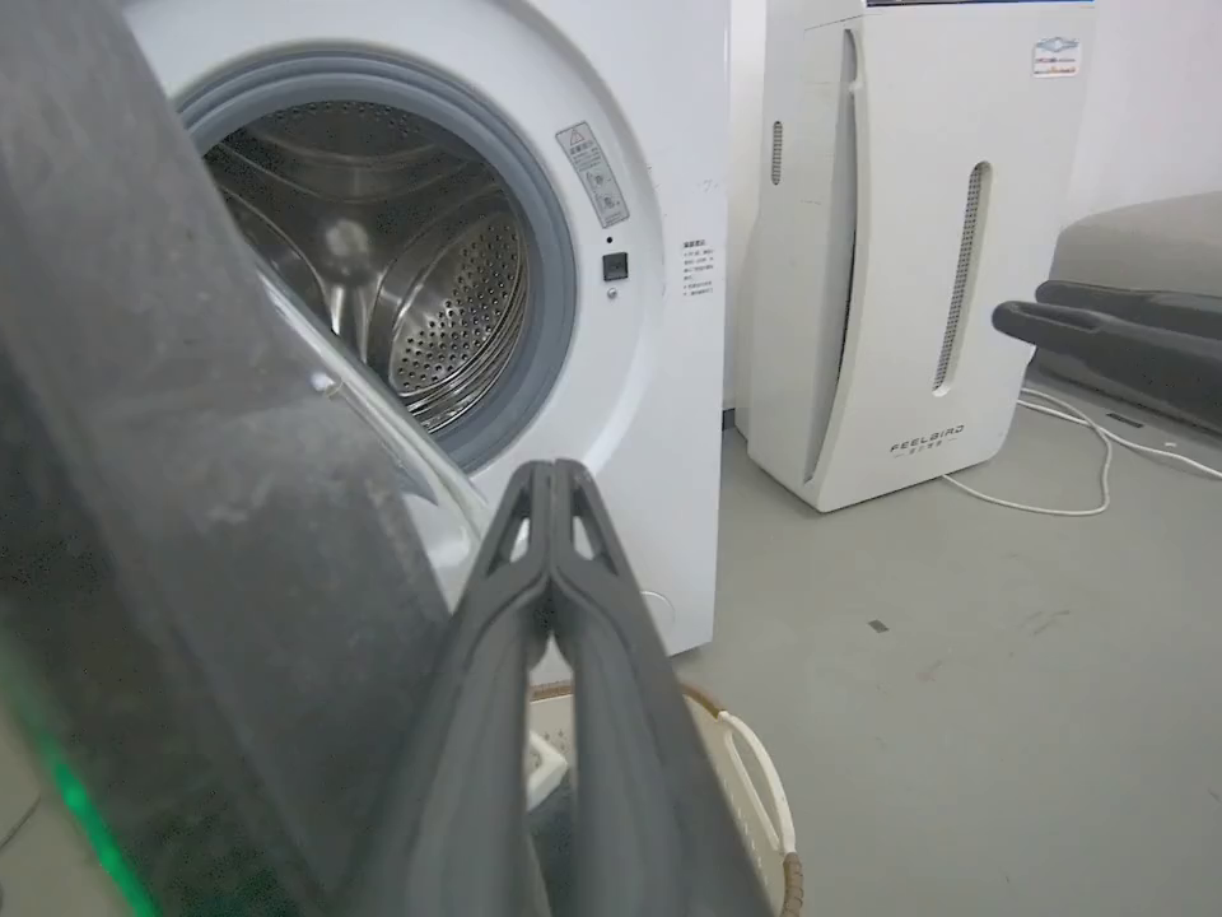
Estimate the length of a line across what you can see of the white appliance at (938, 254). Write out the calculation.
Physical size ≈ 41.5 cm
Edge pixels: (754, 241), (1049, 263)
Size in pixels = √((1049 - 754)² + (263 - 241)²) = 296 px
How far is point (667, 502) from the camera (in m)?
0.620
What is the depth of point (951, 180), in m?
0.754
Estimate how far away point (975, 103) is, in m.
0.723
